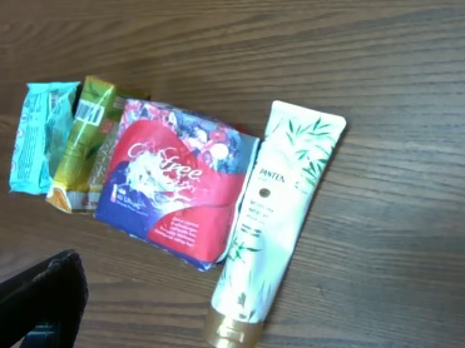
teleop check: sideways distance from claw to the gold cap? Should be 3.9 centimetres left.
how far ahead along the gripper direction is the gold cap Still 15.3 centimetres.
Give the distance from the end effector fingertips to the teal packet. It measures 43.9 centimetres.
